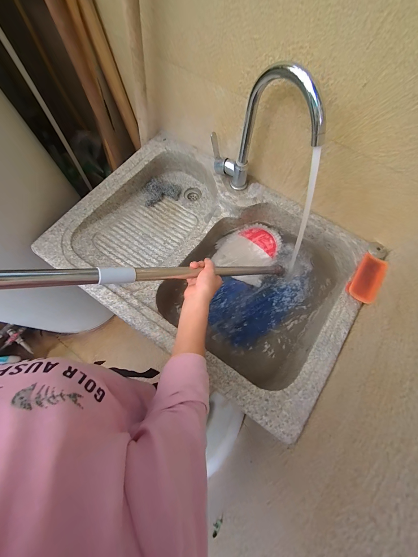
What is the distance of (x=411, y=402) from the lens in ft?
0.964

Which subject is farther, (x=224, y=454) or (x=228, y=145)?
(x=224, y=454)

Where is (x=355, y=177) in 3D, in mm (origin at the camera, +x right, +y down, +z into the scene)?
(332, -230, 514)

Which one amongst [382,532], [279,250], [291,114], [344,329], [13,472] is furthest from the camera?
[279,250]

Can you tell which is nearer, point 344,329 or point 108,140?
point 344,329

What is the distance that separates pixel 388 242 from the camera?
0.579 m

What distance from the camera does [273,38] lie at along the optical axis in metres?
0.409

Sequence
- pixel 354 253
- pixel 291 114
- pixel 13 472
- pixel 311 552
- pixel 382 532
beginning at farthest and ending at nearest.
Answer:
pixel 354 253 → pixel 291 114 → pixel 311 552 → pixel 382 532 → pixel 13 472

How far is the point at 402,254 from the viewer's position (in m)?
0.535

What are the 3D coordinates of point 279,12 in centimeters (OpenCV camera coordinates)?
(11.8, -44.5, 37.9)

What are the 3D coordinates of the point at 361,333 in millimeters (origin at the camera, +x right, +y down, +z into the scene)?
(332, 121, 492)

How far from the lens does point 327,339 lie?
52.6 centimetres

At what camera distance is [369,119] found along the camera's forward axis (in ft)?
1.370

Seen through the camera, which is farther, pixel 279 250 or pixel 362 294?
pixel 279 250

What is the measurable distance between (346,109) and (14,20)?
2.974 ft

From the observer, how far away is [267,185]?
684 mm

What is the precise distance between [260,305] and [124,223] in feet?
1.601

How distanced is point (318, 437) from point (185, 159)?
2.676 ft

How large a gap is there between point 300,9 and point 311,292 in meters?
0.580

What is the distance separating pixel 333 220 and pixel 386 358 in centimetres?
39.7

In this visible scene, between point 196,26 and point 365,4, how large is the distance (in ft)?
1.035

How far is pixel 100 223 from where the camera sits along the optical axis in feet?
2.207

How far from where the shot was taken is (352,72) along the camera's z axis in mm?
378
